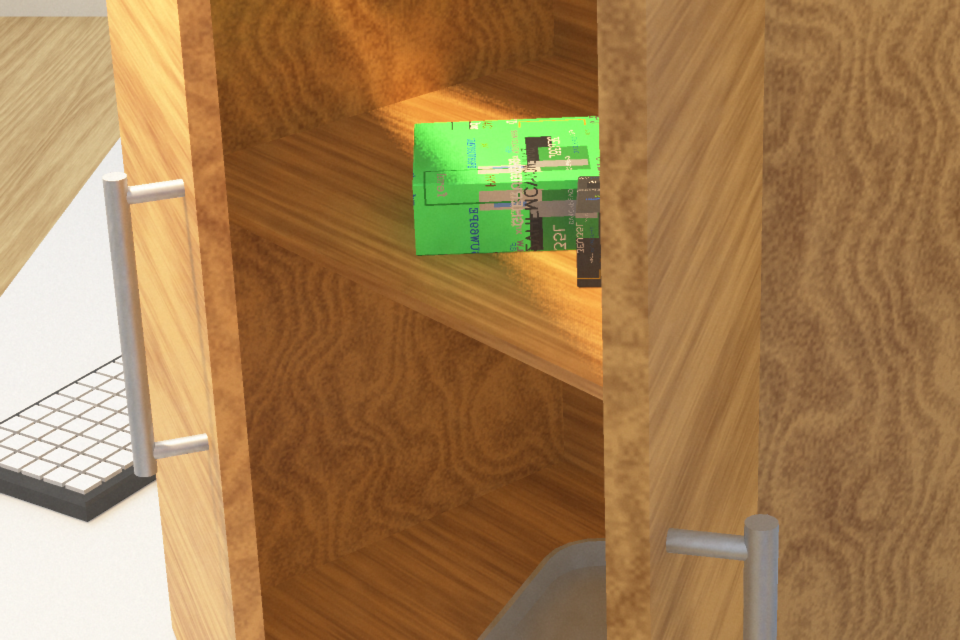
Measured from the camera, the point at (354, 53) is 4.3 feet away.
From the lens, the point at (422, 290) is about 3.6 feet away.
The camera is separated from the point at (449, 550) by 4.7 feet.
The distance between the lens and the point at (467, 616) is 4.4 feet.
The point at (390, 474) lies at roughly 4.7 feet from the camera.
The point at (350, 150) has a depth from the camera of 4.2 feet.
